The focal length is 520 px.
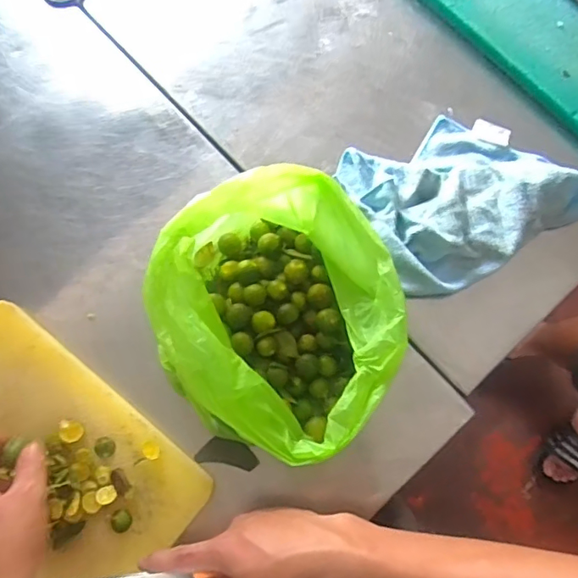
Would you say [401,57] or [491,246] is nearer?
[491,246]

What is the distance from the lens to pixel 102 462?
495 millimetres

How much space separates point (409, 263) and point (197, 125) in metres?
0.290

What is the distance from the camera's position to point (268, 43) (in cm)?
63.3

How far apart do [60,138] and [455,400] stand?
52.4cm

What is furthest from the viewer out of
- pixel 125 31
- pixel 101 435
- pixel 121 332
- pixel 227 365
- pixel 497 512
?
pixel 497 512

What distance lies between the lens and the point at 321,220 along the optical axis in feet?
1.620

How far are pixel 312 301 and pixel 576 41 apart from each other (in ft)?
1.429

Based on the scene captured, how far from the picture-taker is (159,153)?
1.963 feet

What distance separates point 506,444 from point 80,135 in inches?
46.23

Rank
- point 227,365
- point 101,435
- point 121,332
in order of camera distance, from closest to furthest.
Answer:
point 227,365
point 101,435
point 121,332

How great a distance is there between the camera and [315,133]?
62.1cm

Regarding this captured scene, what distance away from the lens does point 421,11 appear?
2.125 ft

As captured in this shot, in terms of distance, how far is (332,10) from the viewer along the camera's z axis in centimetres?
64.7

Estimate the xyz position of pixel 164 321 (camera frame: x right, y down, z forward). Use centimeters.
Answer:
(-10.8, 2.9, 45.2)

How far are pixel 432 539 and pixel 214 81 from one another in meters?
0.529

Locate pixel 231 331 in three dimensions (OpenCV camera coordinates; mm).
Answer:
(-57, 43, 517)

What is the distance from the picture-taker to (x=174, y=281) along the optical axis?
18.06 inches

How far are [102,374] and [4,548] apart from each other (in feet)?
0.696

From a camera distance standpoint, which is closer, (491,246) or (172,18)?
(491,246)

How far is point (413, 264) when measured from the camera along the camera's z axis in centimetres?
54.9

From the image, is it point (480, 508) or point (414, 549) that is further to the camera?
point (480, 508)

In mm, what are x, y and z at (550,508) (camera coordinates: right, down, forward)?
(627, 526, 1248)
